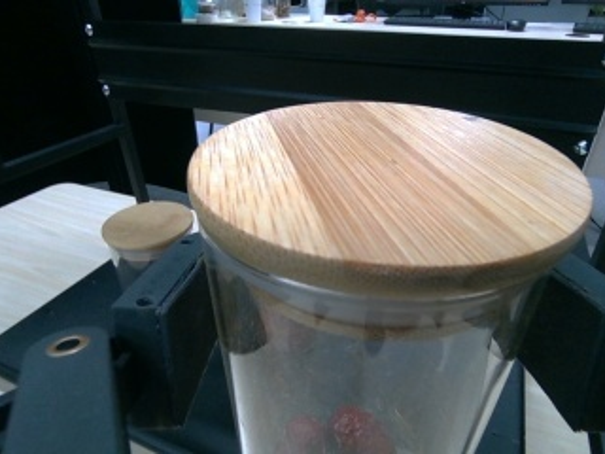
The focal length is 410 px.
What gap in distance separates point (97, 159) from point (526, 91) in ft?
5.344

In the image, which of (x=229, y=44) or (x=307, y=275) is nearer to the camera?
(x=307, y=275)

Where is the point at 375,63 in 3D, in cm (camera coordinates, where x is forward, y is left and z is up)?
(27.1, -4.9, 10.9)

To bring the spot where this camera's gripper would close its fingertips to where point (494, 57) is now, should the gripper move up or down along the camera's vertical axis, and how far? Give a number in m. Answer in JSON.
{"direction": "up", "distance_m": 0.108}

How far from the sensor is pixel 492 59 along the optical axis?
0.788 ft

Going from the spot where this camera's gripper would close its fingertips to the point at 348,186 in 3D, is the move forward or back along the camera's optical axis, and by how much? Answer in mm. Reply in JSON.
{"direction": "back", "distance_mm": 54}

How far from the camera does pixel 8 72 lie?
1.088 metres

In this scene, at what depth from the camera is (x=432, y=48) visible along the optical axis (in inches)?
9.93

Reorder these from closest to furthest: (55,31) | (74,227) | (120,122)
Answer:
(120,122), (74,227), (55,31)

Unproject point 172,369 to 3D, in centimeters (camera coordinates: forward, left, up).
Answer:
(6.9, 2.1, -2.4)

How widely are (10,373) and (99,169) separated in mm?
1451

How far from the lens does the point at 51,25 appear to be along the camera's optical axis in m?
1.160

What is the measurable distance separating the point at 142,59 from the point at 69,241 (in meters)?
0.247

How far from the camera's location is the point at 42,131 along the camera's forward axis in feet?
4.026

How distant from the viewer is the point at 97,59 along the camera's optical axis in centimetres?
36.8

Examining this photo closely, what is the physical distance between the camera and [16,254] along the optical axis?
46.0 centimetres

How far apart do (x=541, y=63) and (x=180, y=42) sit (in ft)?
0.845

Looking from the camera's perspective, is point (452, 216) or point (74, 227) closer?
point (452, 216)

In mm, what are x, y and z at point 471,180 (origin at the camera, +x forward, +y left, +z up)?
(60, -25, 7)

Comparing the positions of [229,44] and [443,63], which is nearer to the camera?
[443,63]

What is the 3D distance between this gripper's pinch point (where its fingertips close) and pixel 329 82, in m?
0.210

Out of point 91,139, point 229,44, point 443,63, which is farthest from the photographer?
point 91,139

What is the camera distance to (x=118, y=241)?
30.3 centimetres

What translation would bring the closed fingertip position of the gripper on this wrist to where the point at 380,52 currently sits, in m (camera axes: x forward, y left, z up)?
(0.154, -0.038, 0.121)

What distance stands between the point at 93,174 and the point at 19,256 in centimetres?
129.0

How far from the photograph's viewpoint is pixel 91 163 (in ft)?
5.245

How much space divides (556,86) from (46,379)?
0.274 meters
